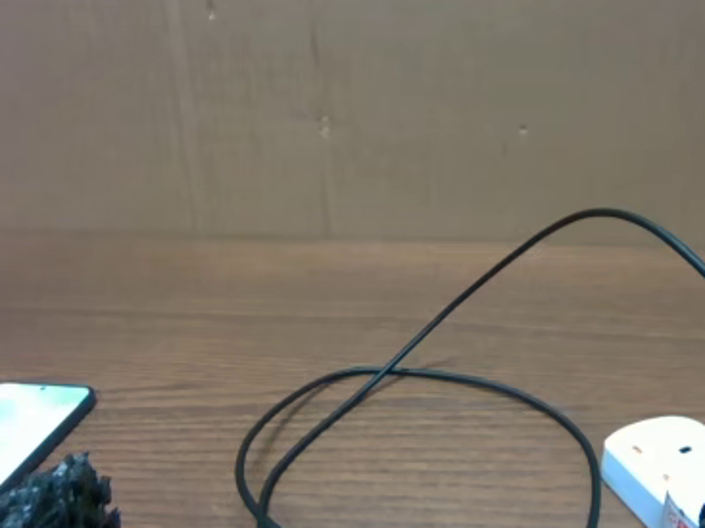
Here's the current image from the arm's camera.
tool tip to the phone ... 0.384 m
